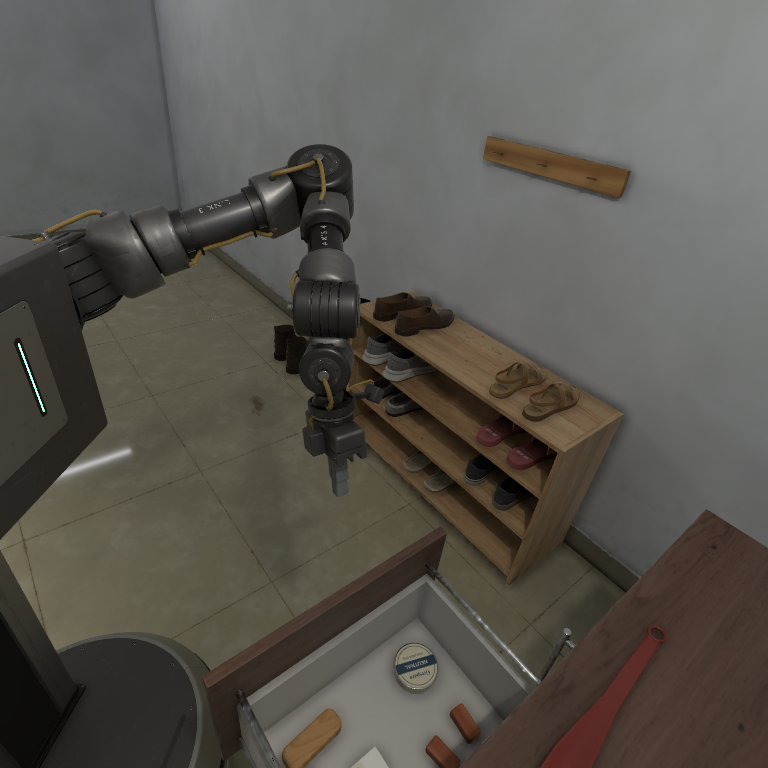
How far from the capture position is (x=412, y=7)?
5.560 ft

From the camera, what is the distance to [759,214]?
1.111 metres

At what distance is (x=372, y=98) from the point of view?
77.88 inches

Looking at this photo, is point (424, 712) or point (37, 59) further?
point (37, 59)

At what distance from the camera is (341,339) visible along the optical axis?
652 millimetres

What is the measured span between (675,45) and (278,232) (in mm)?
1090

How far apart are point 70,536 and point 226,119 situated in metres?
2.570

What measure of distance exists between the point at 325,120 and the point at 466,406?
1.505 metres

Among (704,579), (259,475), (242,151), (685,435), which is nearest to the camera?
(704,579)

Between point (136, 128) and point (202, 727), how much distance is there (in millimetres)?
4030

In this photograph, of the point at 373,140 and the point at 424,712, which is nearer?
the point at 424,712

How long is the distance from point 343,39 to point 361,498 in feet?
6.167

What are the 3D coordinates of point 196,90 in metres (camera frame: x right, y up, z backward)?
(-1.253, 1.962, -3.255)

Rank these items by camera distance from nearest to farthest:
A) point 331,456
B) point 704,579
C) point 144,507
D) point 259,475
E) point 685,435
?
point 331,456 → point 704,579 → point 685,435 → point 144,507 → point 259,475

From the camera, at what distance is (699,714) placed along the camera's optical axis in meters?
0.616

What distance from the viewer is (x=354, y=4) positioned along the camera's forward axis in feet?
6.251

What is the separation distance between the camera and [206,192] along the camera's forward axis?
3.631m

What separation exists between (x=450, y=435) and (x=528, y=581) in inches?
23.21

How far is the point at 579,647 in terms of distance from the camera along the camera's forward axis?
67.2 centimetres

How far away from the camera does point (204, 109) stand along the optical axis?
3.243 meters

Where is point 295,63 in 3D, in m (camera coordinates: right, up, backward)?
(-0.421, 1.523, -2.314)

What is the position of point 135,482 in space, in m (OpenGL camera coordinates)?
(-0.962, -0.381, -1.884)

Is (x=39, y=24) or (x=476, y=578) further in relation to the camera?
(x=39, y=24)
